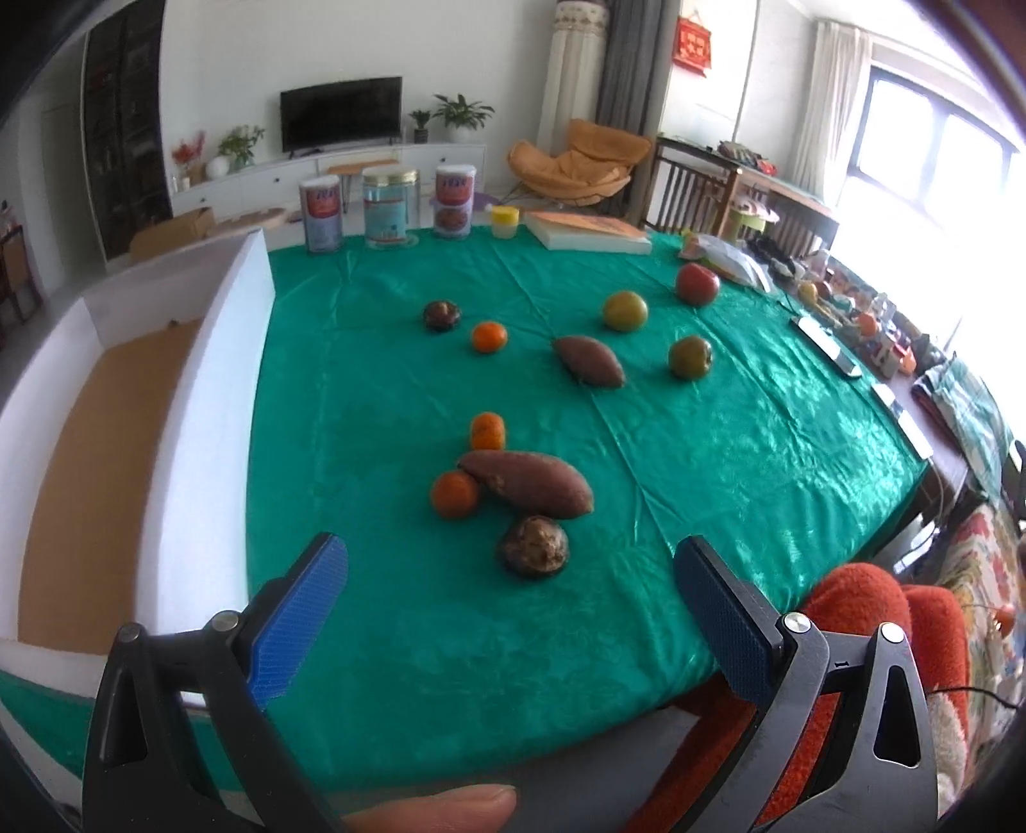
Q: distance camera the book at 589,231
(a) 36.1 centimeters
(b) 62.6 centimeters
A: b
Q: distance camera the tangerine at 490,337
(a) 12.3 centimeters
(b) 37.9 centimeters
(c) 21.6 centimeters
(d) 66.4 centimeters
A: b
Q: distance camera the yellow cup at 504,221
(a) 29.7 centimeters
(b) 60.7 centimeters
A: b
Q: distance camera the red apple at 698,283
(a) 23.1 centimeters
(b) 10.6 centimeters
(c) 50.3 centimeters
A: c
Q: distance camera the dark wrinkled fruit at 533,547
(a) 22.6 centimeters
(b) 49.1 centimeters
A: a
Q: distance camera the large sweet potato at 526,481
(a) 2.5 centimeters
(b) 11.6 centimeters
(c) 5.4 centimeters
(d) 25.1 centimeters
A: d
